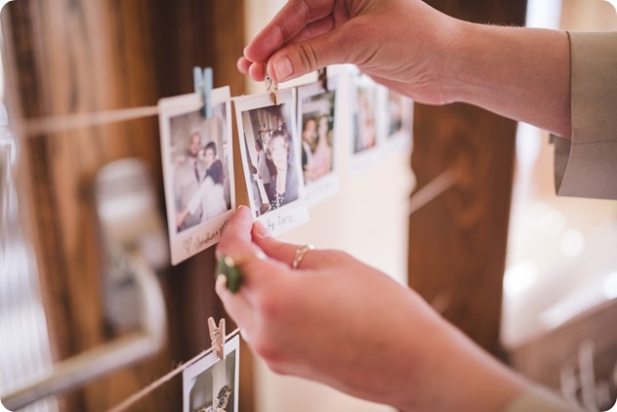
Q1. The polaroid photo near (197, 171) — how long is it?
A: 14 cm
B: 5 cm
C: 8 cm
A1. C

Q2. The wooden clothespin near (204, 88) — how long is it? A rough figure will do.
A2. 3 cm

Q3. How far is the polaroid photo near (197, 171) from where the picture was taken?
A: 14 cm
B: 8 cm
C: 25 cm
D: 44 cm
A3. D

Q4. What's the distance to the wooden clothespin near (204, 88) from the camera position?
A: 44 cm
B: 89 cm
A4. A

